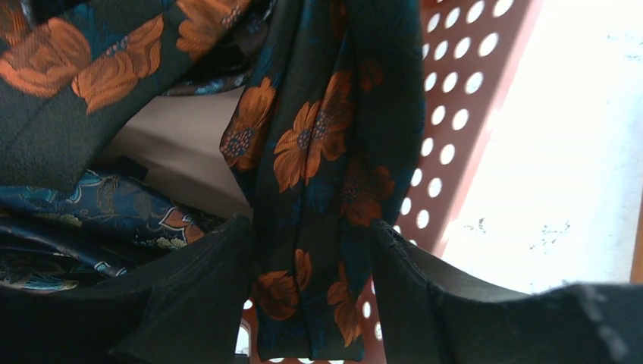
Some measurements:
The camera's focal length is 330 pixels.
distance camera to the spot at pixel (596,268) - 27.8 centimetres
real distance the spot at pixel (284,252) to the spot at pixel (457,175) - 7.5 centimetres
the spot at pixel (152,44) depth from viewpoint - 10.5 centimetres
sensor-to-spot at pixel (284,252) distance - 13.5 centimetres
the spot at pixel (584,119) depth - 23.0 centimetres
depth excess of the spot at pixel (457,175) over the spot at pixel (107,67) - 3.1 centimetres
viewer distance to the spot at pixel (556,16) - 20.3 centimetres
